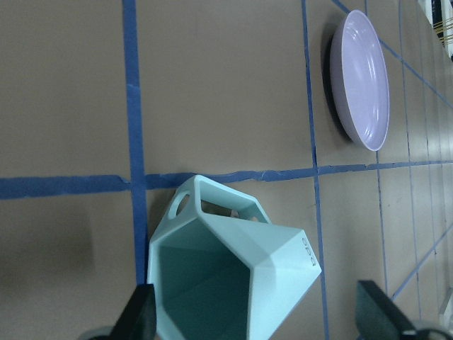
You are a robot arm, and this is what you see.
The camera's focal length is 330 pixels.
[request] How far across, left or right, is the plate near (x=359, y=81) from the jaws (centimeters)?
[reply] 18.5 cm to the right.
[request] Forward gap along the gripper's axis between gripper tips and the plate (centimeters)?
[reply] 36.5 cm.
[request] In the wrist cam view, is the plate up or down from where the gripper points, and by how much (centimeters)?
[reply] 15.6 cm up.
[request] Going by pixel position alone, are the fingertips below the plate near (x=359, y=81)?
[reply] Yes.
